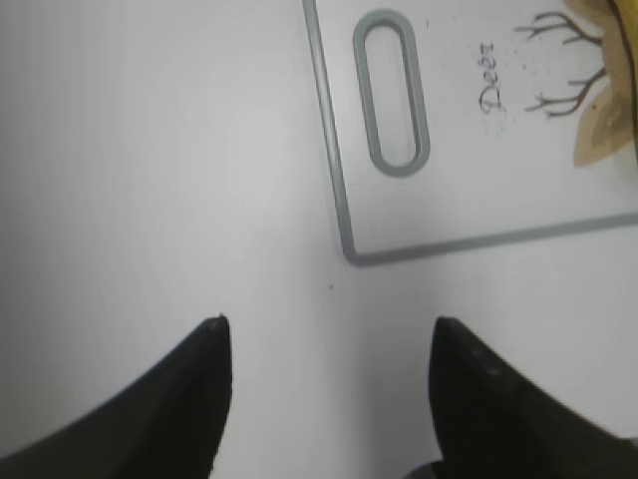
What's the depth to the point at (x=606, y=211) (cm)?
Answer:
Somewhere near 32.8 cm.
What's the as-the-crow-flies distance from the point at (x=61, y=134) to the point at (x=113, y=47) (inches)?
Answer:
That's roughly 2.6 in.
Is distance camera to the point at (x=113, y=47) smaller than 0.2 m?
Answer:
Nope.
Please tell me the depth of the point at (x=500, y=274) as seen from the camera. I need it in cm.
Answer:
Roughly 33.7 cm from the viewpoint.
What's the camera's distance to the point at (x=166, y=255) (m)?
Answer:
0.334 m.
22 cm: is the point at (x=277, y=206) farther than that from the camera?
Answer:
Yep.
